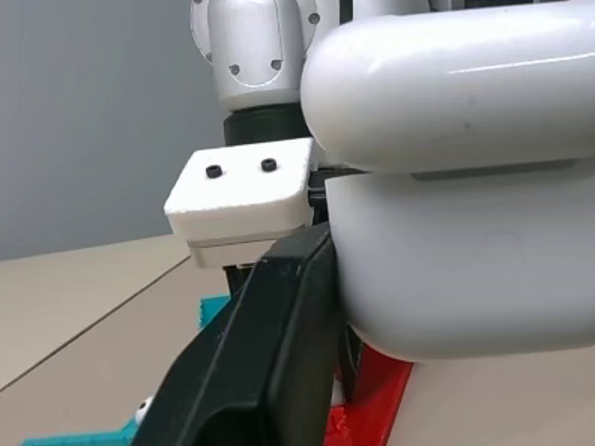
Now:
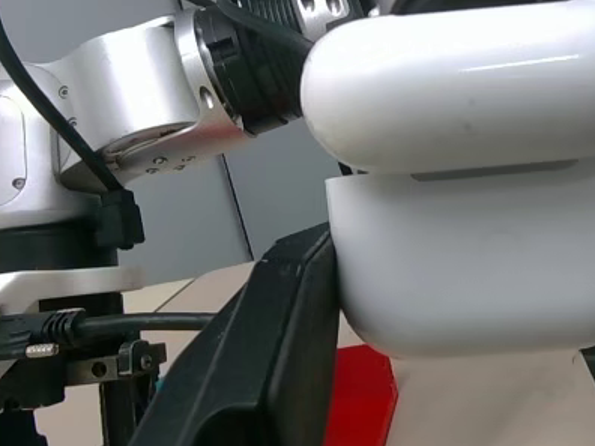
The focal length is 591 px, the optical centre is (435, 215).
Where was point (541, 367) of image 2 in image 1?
hidden
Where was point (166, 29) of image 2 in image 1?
moved
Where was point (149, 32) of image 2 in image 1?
moved
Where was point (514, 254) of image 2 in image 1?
moved
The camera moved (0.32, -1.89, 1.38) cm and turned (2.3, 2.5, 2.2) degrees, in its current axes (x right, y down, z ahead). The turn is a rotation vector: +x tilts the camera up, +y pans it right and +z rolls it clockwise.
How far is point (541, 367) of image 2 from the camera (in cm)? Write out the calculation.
Same point in image 1: hidden, so can't triangulate
Depth ≈ 32.7 cm
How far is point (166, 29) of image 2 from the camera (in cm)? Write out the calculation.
Same point in image 1: it moved, so can't triangulate
Depth ≈ 24.5 cm
